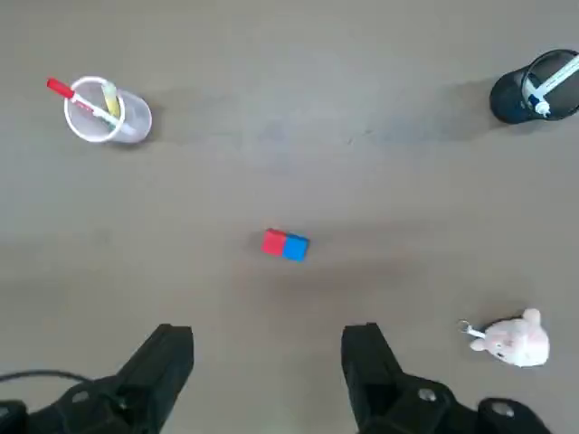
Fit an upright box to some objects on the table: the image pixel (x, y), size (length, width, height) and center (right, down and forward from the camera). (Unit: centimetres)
1. white plush toy keychain: [522, 342], [12.6, 7.0, 7.1], [37.0, 20.6, 58.1] cm

